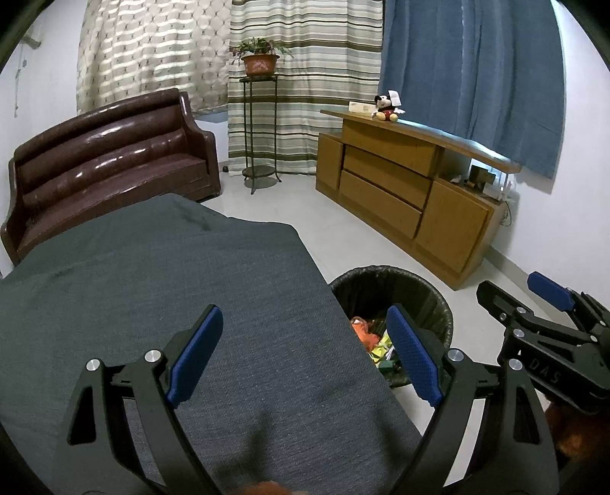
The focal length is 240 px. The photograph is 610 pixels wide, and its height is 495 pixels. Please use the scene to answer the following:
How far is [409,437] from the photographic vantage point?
133 millimetres

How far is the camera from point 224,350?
7.85 inches

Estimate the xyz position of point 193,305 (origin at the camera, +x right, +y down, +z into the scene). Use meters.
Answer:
(-0.126, 0.066, 0.236)

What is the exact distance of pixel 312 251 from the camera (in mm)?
1288

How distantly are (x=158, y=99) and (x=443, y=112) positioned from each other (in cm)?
226.0

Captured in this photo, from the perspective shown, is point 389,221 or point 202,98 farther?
point 202,98

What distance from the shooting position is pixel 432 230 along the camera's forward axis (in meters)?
1.073

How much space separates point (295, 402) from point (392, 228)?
1296mm

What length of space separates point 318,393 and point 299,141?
6.986 feet

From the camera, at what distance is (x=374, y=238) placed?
4.607ft

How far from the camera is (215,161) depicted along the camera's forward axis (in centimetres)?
163.6

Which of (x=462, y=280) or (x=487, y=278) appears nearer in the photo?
(x=462, y=280)

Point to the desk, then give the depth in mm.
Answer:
(172,305), 232 mm

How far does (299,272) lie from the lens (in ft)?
0.954

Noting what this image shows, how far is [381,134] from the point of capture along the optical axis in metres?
1.115

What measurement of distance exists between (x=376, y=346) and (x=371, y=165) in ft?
3.794

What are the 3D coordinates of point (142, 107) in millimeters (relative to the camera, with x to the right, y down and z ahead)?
(-1421, -1207, 1390)

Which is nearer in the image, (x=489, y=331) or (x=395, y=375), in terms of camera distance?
(x=395, y=375)
